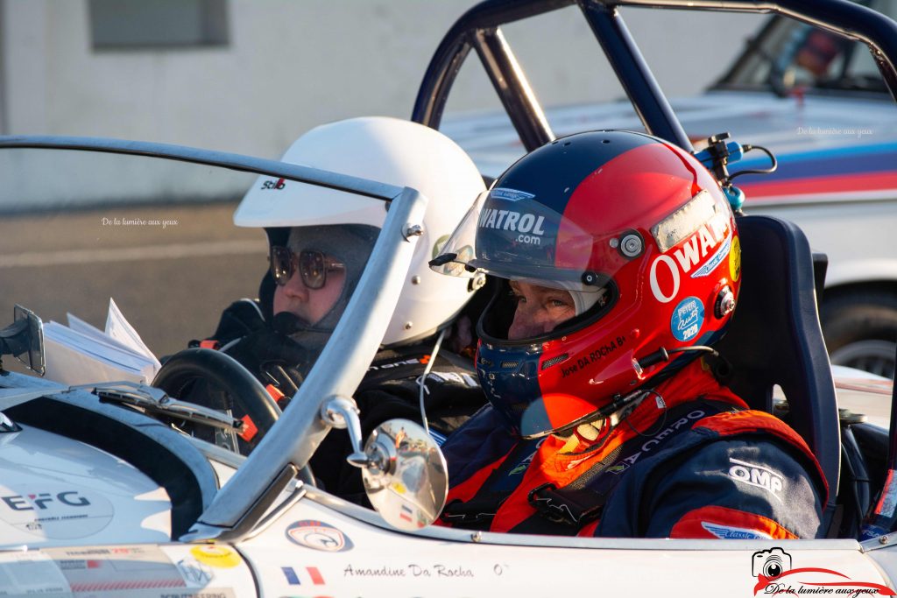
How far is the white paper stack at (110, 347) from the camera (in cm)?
414.5
